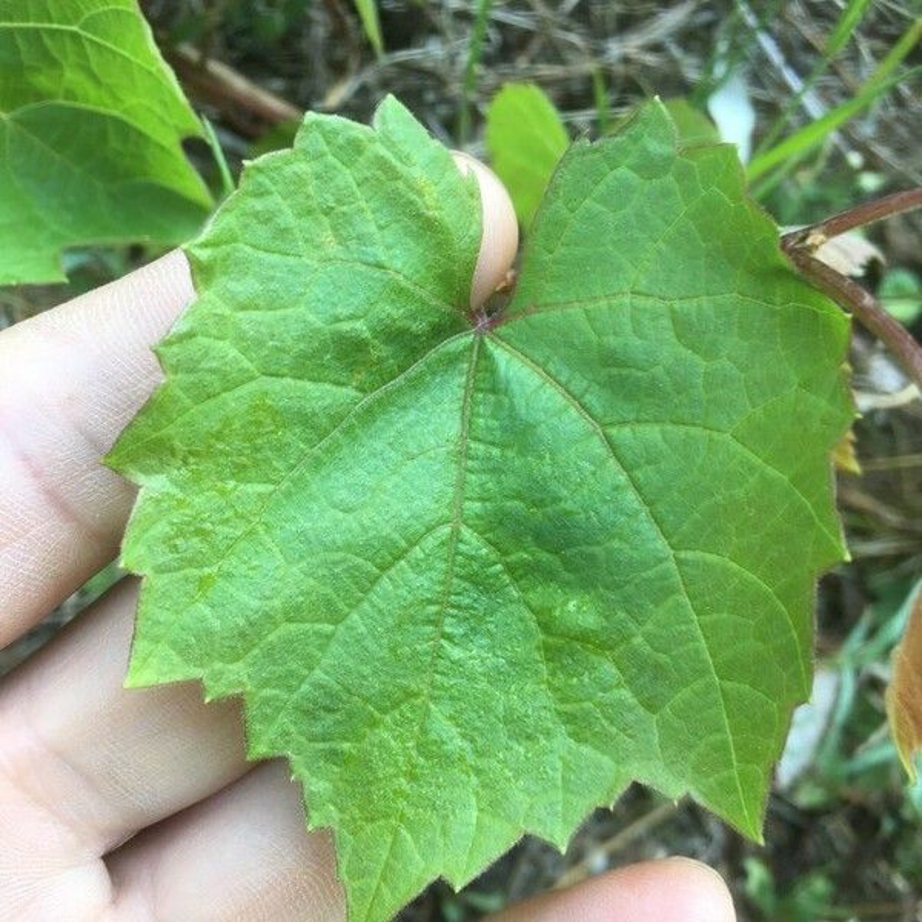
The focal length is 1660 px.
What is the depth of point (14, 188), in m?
0.21
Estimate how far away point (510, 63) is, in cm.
25.6
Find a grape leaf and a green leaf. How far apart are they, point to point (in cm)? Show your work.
Grape leaf: at (492, 492), depth ≈ 18.7 cm
Green leaf: at (524, 143), depth ≈ 22.9 cm
Offset across the image ≈ 4.8 cm
Depth offset = 22.9 - 18.7 = 4.2 cm
Distance = √(offset across the image² + depth offset²) = √(4.8² + 4.2²) = 6.4 cm
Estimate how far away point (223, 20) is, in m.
0.25
